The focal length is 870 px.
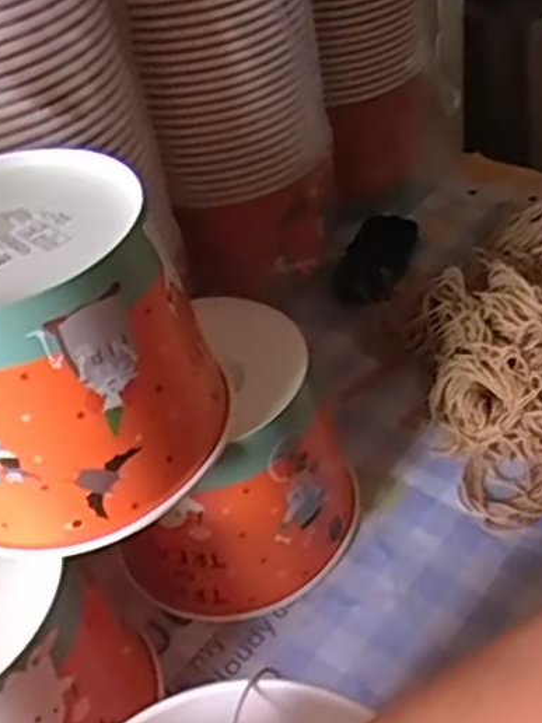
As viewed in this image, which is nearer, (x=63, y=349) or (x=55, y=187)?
(x=63, y=349)

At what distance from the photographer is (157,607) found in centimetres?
55.7

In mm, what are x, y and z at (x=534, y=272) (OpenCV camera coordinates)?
(202, -68, 650)

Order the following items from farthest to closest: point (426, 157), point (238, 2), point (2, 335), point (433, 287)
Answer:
point (426, 157) → point (433, 287) → point (238, 2) → point (2, 335)

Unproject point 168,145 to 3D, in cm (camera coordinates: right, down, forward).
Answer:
(-7.0, -15.0, 60.8)

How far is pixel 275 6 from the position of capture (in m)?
0.56

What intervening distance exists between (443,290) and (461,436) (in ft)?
0.35

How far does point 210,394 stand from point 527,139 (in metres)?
0.98

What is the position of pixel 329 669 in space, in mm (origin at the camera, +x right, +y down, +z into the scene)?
(35, 179, 515)

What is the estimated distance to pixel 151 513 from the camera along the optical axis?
44.1 centimetres

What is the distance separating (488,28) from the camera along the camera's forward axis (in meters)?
1.22

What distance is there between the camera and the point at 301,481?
1.682 ft

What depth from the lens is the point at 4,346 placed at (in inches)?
14.45

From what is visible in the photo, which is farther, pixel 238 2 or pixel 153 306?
pixel 238 2

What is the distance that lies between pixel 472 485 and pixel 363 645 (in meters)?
0.14

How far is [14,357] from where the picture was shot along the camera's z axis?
14.55 inches

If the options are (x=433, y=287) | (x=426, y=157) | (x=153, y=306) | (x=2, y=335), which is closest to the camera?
(x=2, y=335)

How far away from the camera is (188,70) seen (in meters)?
0.57

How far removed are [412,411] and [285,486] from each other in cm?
18.3

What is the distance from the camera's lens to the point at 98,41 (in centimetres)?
48.7

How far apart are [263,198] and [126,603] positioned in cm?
30.5

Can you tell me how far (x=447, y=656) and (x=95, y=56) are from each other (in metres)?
0.39
